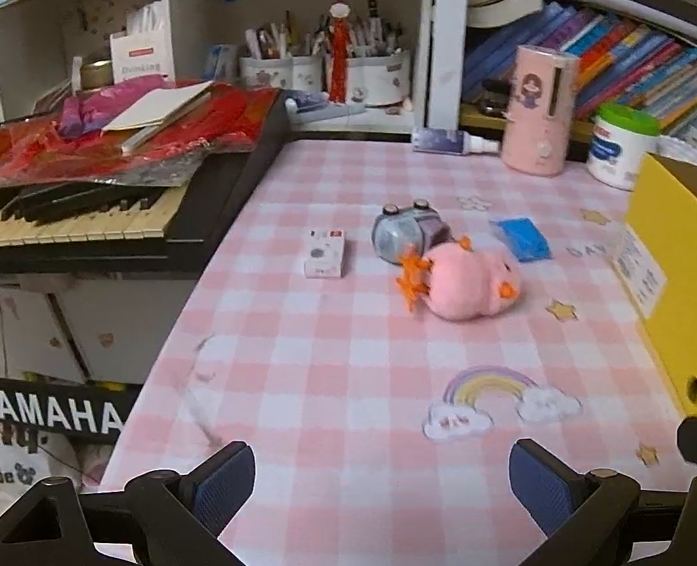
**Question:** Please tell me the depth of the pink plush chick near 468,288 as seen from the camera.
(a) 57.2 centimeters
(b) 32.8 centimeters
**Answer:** b

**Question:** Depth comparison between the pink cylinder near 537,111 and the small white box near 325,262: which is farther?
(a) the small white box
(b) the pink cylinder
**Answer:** b

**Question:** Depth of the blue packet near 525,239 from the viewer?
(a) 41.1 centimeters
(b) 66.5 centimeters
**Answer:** a

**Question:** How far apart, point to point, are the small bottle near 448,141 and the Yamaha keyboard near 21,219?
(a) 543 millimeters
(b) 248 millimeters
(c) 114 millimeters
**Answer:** a

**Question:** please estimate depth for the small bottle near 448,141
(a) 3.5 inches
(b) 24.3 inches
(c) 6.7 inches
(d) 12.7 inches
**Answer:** b

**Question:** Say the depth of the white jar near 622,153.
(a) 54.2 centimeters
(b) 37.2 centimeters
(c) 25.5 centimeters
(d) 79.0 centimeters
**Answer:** a

